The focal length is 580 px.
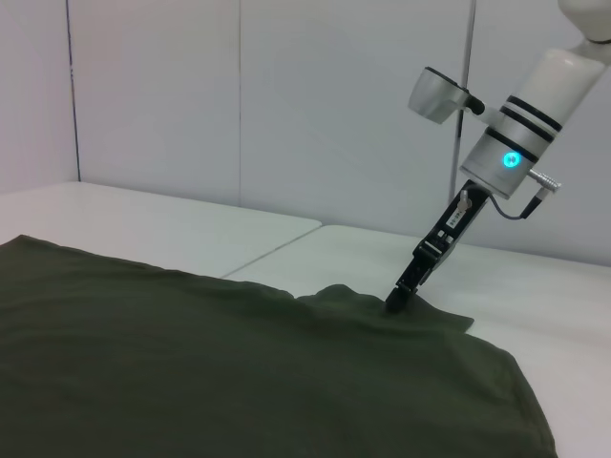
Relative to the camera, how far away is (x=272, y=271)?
2.387 feet

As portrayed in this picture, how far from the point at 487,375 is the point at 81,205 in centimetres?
75.2

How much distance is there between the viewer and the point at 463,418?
0.430 metres

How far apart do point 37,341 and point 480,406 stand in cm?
37.8

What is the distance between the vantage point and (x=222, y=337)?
538mm

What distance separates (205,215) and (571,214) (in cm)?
55.9

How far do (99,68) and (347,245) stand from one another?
61.7cm

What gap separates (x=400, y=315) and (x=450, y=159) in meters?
0.361

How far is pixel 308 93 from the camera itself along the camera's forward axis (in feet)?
3.093

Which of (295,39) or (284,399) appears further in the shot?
(295,39)

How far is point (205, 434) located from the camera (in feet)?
1.309

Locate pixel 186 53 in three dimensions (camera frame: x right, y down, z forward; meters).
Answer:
(-0.196, -0.314, 1.025)

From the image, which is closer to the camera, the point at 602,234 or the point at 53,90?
the point at 602,234

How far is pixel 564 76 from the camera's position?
51.0 centimetres

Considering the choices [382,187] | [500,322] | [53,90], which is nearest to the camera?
[500,322]

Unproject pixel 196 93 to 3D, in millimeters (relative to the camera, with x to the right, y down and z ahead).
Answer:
(-182, -249, 1036)

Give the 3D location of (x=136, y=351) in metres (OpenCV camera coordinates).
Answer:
(-0.141, 0.104, 0.509)

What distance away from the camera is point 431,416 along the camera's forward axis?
43.0cm

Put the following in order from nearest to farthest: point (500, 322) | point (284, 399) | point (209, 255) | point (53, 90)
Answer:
point (284, 399) < point (500, 322) < point (209, 255) < point (53, 90)

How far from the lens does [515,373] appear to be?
492 millimetres

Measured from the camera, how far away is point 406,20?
0.847m

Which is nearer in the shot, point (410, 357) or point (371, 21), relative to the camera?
point (410, 357)

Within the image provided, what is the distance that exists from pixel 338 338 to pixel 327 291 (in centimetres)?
11.2
